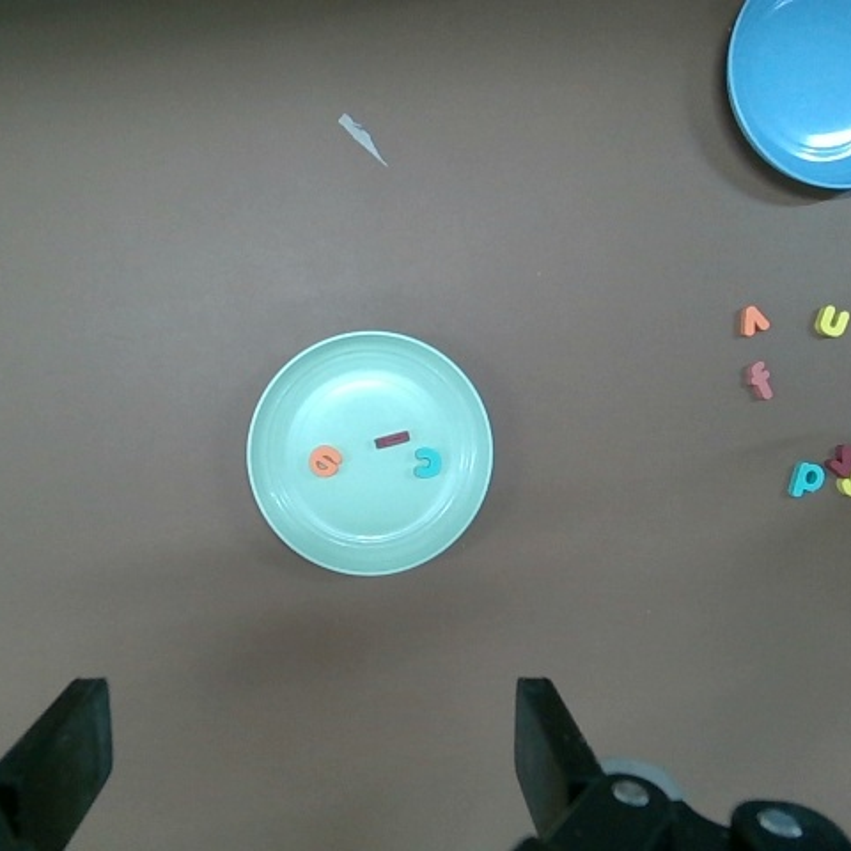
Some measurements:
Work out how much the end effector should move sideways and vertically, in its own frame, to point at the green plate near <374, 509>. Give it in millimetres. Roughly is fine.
23 millimeters to the right, 38 millimeters down.
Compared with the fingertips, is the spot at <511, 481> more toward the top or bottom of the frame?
Top.
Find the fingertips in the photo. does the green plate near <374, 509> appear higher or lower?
Higher.
